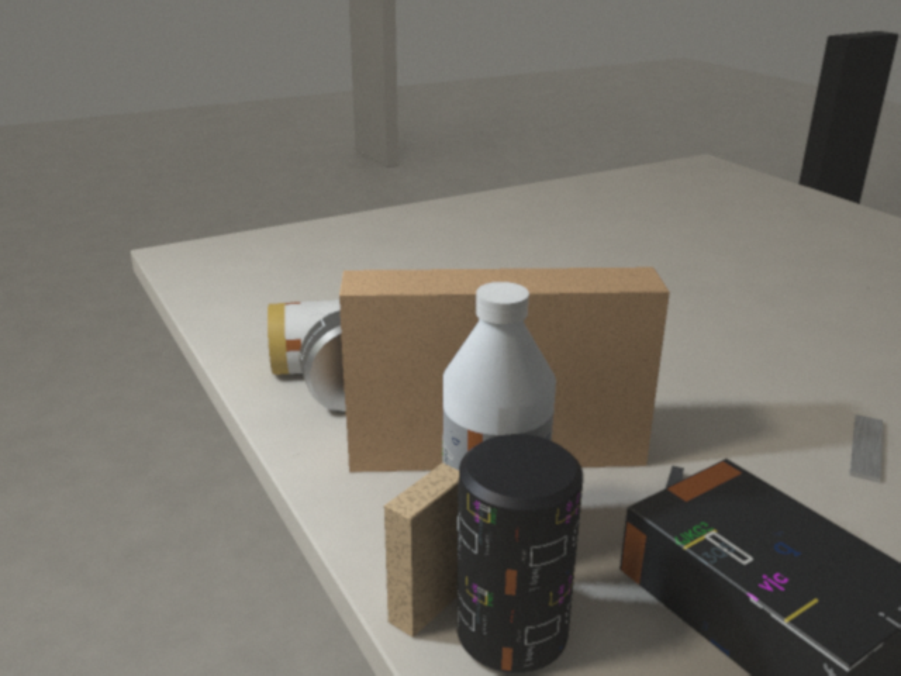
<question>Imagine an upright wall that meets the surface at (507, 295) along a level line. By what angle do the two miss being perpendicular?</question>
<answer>Approximately 0°.</answer>
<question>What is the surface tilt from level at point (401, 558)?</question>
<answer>Approximately 90°.</answer>
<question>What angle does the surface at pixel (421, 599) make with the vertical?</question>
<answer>Approximately 0°.</answer>
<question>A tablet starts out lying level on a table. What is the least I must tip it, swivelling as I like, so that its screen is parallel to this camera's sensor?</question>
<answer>Approximately 63°.</answer>
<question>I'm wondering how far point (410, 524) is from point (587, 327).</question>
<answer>Approximately 210 millimetres.</answer>
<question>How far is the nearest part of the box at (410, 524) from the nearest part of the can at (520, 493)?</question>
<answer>Approximately 10 millimetres.</answer>
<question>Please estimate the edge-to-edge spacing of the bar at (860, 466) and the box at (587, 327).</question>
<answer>Approximately 152 millimetres.</answer>
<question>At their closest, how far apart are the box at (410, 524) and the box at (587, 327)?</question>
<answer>Approximately 113 millimetres.</answer>
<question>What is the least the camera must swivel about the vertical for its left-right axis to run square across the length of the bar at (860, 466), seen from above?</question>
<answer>Approximately 25°.</answer>
